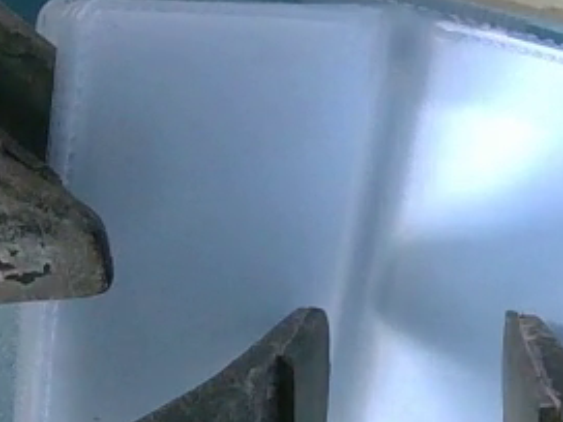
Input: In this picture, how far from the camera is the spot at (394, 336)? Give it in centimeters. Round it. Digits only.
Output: 16
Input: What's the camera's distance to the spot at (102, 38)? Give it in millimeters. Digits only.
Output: 127
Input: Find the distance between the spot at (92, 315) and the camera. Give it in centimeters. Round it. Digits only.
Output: 15
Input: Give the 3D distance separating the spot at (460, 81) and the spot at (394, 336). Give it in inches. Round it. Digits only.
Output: 2
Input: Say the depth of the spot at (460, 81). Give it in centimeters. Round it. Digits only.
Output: 15
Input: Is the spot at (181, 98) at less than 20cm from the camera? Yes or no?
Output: Yes.
